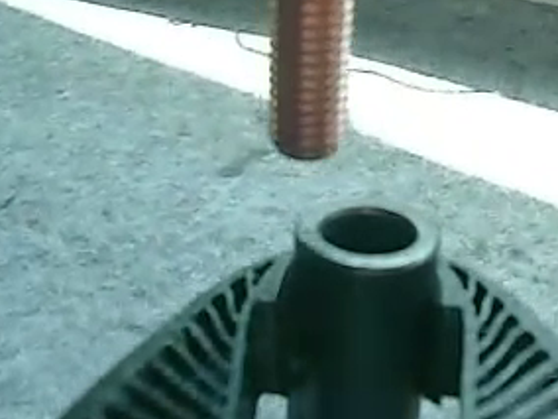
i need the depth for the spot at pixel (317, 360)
12.1 centimetres

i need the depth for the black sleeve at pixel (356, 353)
11.8 centimetres

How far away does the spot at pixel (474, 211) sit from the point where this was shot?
35.6 centimetres

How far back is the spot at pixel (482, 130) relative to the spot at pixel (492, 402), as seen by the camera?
30.8 centimetres

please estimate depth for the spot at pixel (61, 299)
34.6 centimetres

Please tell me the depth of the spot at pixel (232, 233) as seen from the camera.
36.4 centimetres

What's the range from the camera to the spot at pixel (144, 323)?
33.0 centimetres

